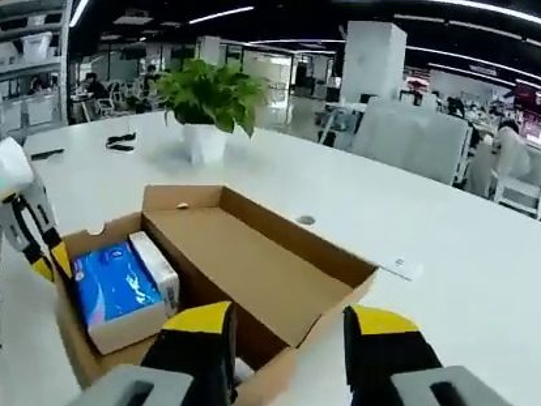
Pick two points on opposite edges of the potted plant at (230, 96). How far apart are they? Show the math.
Physical size ≈ 27.9 cm
Edges: (180, 123), (261, 80)
Apparent size = √((261 − 180)² + (123 − 80)²) = 92 px
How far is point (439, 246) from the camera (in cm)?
50.6
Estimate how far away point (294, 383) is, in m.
0.239
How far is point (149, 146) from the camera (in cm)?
99.3
